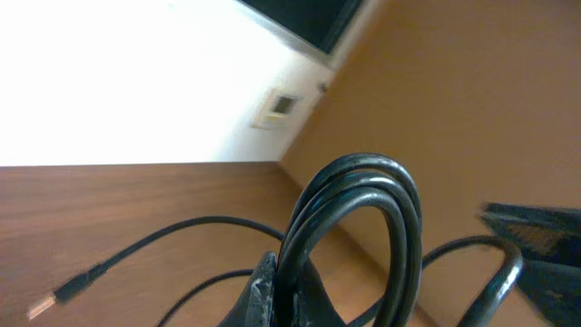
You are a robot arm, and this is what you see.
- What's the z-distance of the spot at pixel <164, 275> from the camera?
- 46.9 cm
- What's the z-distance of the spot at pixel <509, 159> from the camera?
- 69.3 cm
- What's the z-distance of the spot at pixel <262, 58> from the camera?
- 69.9 cm
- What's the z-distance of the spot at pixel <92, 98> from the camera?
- 49.5 cm
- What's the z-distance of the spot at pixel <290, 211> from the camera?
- 84.1 cm
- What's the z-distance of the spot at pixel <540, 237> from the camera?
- 21.9 cm
